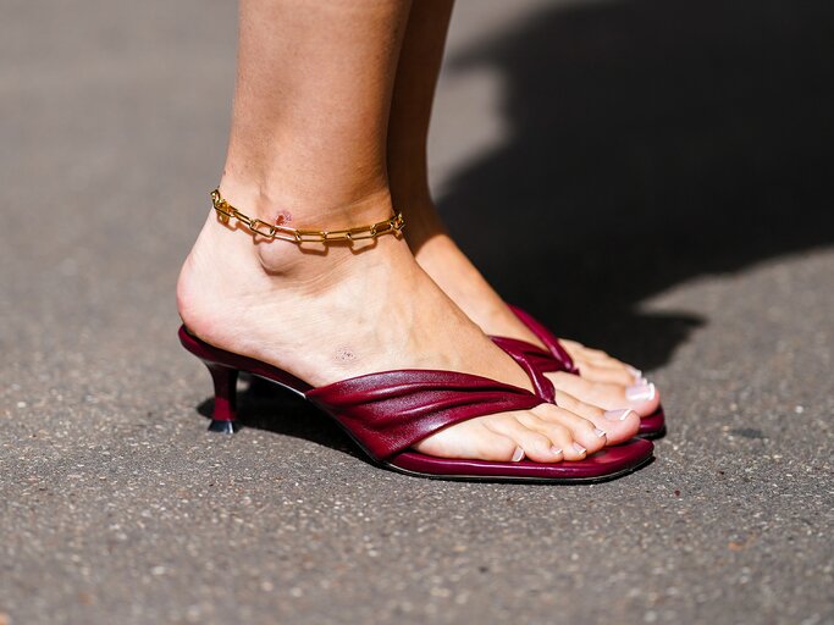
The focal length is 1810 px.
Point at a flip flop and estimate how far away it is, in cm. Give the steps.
Position in the image: (414, 418)
Endpoints: (183, 344), (641, 465)
Size in the image = √((641 − 183)² + (465 − 344)²) = 474 px
Real size ≈ 24.0 cm
Depth = focal length × real size / size in the image = 1810 × 24.0 / 474 = 91.6 cm
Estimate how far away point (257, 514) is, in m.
0.87
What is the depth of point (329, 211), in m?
0.92
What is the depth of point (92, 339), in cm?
115.8
